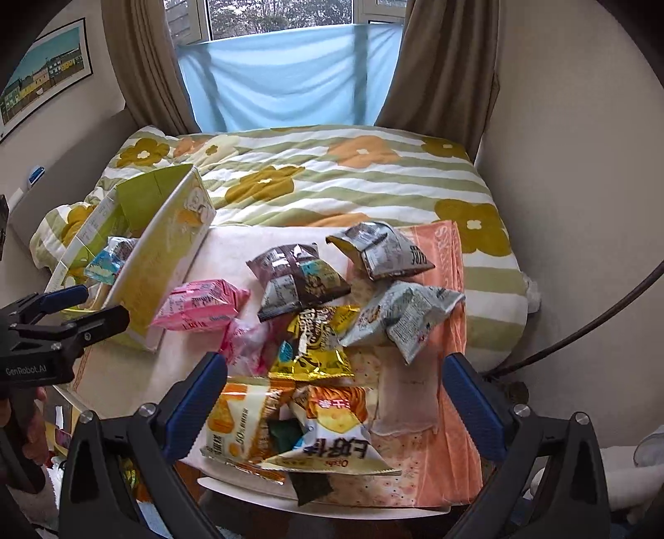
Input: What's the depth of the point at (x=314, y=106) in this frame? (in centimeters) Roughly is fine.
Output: The depth is 117 cm.
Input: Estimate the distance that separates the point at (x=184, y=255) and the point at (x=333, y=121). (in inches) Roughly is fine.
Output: They're about 50 in apart.
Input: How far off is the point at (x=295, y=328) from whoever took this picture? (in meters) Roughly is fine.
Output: 0.26 m or so.
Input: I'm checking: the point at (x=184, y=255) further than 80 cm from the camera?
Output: no
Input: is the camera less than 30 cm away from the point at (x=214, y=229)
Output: no
